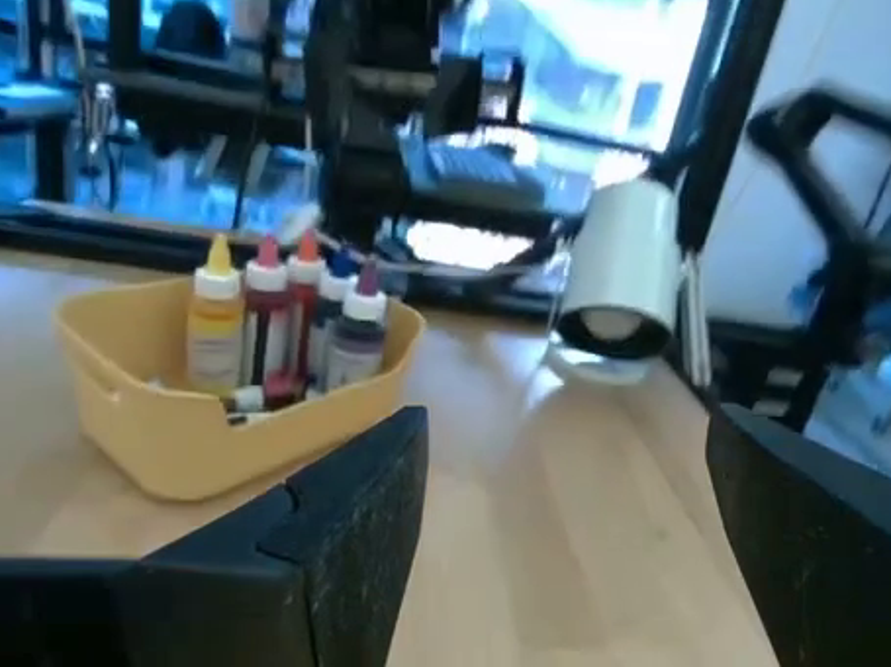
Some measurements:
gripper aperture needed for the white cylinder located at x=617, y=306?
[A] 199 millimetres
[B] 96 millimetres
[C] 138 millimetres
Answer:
[B]
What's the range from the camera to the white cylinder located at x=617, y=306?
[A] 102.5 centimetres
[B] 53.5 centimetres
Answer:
[B]
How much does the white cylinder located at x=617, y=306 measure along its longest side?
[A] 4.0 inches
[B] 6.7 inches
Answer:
[B]
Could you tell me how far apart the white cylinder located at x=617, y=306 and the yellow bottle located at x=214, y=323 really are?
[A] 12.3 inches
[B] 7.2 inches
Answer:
[A]
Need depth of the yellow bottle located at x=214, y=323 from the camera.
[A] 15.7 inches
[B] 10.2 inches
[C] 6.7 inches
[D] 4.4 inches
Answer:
[A]
